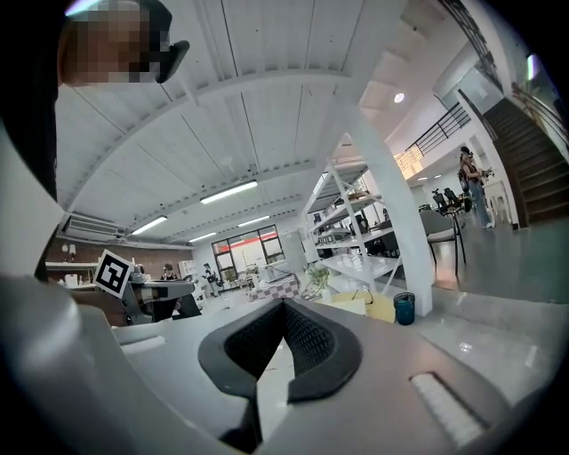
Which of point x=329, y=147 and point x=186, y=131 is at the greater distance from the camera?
Point x=329, y=147.
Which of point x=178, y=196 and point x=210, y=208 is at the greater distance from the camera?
Point x=210, y=208.
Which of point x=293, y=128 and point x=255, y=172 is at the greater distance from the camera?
Point x=255, y=172.
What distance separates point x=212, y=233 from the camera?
It's about 15.4 feet away.
